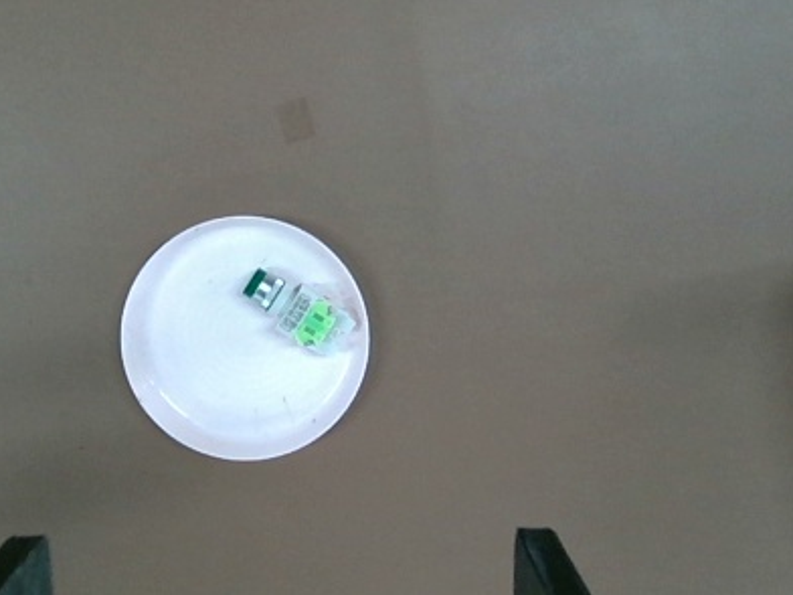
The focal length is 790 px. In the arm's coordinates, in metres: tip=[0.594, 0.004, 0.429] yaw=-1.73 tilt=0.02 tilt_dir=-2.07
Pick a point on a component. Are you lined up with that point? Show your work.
Component: at (298, 312)
Where the gripper would land: (316, 281)
Error right in the image ≈ -0.014 m
Error up in the image ≈ -0.019 m
Image right, in the arm's axes = (cos(yaw), sin(yaw)) = (cos(-1.73), sin(-1.73)) = (-0.159, -0.987)
Image up, in the arm's axes = (-sin(yaw), cos(yaw)) = (0.987, -0.159)
Move = error right × image right + error up × image up = -0.014 × (-0.159, -0.987) + (-0.019) × (0.987, -0.159) = (-0.017, 0.017) m
Target = tip + move = (0.594, 0.004) + (-0.017, 0.017) = (0.577, 0.021) m
Distance to move = √((-0.017)² + 0.017²) = 0.024 m
Lined up (within 0.02 m)? 0.024 ≥ 0.02, so no
